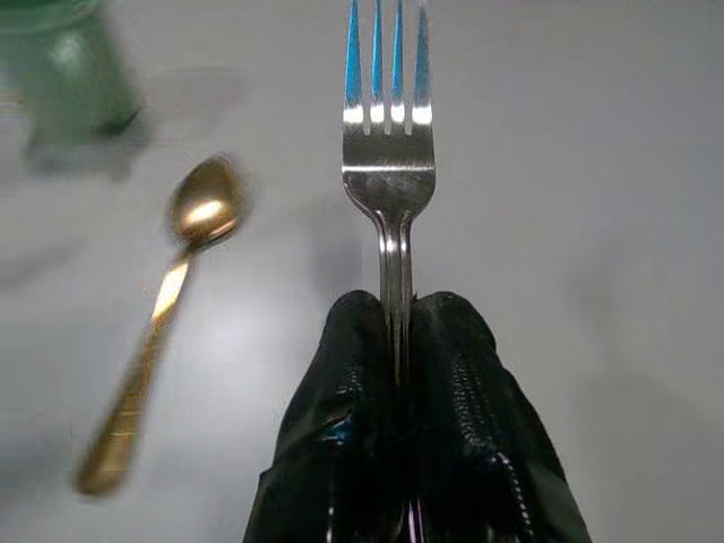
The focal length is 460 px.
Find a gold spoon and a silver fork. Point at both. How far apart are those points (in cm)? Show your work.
Gold spoon: pixel (207, 200), depth: about 24.9 cm
Silver fork: pixel (388, 164), depth: about 11.5 cm
Gap across the image: about 9.1 cm
Depth gap = 24.9 - 11.5 = 13.4 cm
Straight-line distance = sqrt(gap across the image^2 + depth gap^2) = sqrt(9.1^2 + 13.4^2) = 16.2 cm
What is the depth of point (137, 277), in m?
0.23
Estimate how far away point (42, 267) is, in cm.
23.5
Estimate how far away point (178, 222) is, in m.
0.24
